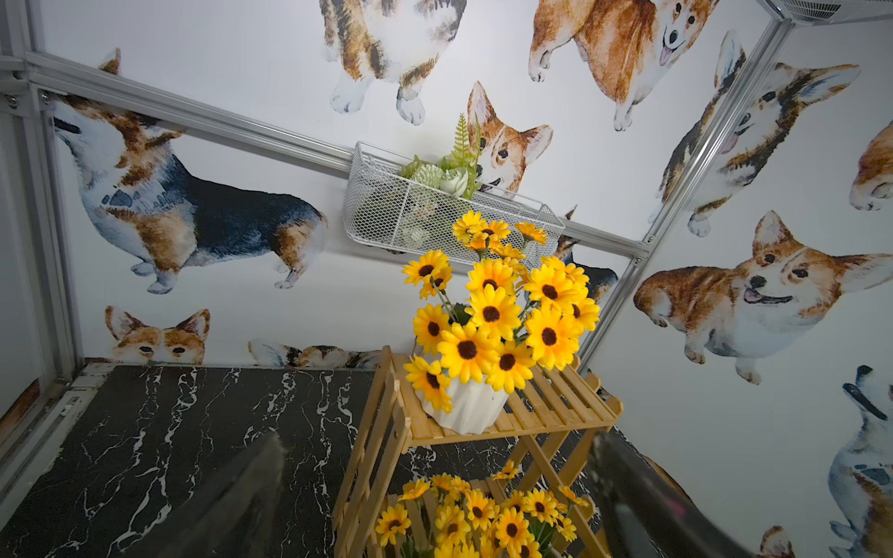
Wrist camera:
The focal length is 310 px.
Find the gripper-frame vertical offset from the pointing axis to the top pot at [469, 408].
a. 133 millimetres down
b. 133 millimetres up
a. 133 millimetres down
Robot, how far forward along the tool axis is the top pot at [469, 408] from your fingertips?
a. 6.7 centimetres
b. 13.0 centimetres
b. 13.0 centimetres
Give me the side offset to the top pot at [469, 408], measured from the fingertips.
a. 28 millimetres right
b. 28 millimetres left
a. 28 millimetres right
